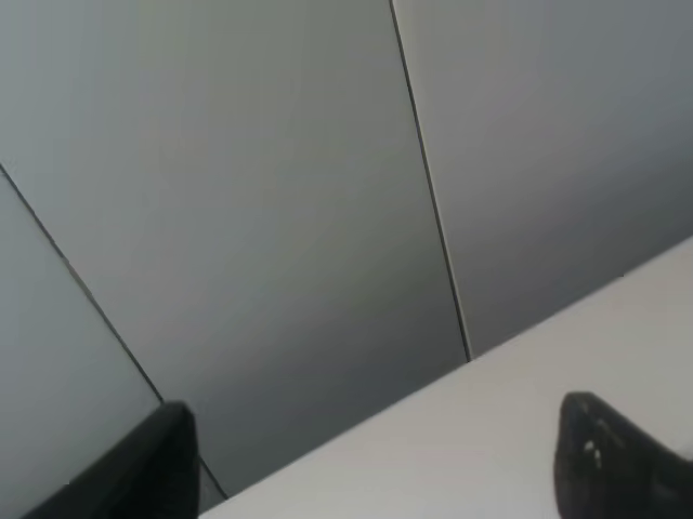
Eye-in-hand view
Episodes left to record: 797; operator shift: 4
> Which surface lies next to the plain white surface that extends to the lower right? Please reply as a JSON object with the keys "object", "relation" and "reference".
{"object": "grey panelled surface", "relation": "next to", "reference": "white surface"}
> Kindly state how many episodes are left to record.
797 episodes
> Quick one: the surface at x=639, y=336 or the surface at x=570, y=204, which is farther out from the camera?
Of the surface at x=570, y=204 and the surface at x=639, y=336, the one farther from the camera is the surface at x=570, y=204.
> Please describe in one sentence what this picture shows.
A tilted view shows smooth grey panels with thin dark seams between them beside a plain pale surface, with two dark, blurred gripper fingers at the lower edge.
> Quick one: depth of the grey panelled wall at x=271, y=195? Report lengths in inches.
The image puts the grey panelled wall at x=271, y=195 at a depth of 28 in.
